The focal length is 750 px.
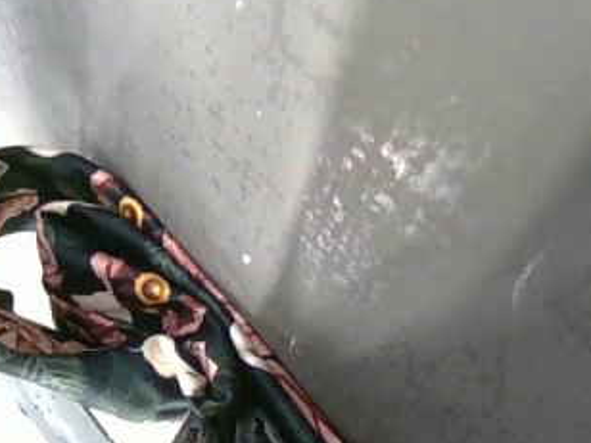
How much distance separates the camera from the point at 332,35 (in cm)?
8.2

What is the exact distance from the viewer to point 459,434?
99 millimetres

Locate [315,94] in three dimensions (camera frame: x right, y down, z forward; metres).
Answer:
(0.002, -0.014, 0.089)

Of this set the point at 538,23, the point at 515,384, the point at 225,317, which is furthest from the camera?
the point at 225,317

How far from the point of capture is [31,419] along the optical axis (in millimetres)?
401

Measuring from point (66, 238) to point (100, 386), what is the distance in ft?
0.10

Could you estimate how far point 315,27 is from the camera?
0.08m

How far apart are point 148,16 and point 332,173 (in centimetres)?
3.8

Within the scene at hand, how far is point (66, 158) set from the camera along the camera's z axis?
149 mm

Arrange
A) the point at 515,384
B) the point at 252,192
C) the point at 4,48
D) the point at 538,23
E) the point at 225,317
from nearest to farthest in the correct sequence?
1. the point at 538,23
2. the point at 515,384
3. the point at 252,192
4. the point at 225,317
5. the point at 4,48

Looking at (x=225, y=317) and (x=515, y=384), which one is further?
(x=225, y=317)

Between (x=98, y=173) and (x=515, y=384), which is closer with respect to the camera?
(x=515, y=384)

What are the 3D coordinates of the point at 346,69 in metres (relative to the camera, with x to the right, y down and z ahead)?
(0.005, -0.016, 0.083)

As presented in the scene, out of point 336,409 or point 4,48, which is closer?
point 336,409

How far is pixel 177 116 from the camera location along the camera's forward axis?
117 millimetres

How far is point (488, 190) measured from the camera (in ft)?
0.25

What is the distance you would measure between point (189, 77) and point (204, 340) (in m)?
0.05

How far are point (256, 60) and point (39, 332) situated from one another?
0.07 meters

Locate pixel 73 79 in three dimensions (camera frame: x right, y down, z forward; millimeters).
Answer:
(-41, -26, 141)

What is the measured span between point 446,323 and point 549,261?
20 millimetres

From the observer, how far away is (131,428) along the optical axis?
0.25 meters

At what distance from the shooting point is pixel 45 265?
146 mm

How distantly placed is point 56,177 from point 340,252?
73 millimetres
